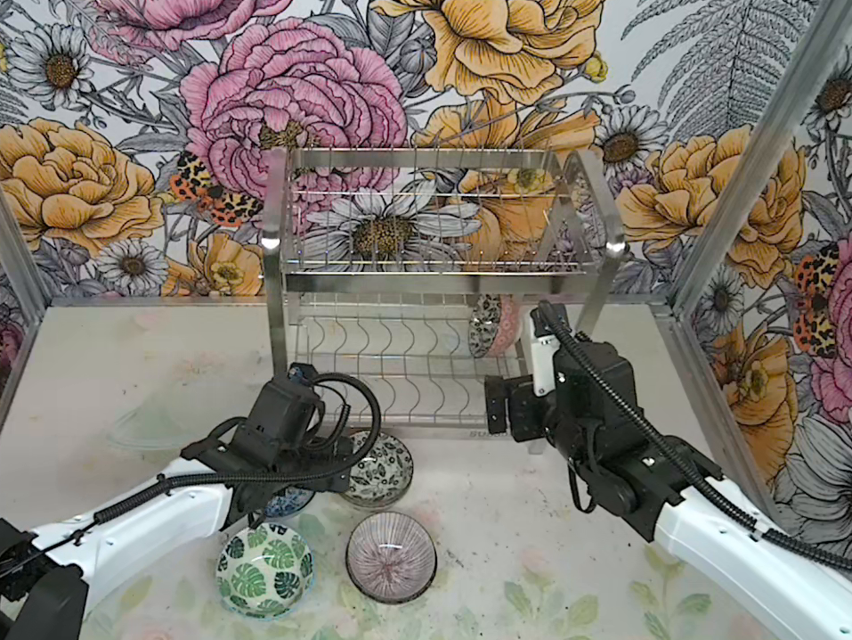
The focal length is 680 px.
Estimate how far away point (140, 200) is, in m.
1.095
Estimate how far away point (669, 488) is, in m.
0.547
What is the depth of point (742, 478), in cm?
103.8
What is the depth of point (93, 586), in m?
0.475
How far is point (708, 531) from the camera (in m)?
0.518
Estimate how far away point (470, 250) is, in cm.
118.6
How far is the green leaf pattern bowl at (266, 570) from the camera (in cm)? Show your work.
Real size: about 12.5 cm
Edges: (216, 570), (315, 570)
Size in pixels = 315 - 216 = 99 px
Depth = focal length * real size / size in pixels = 680 * 12.5 / 99 = 85.9 cm
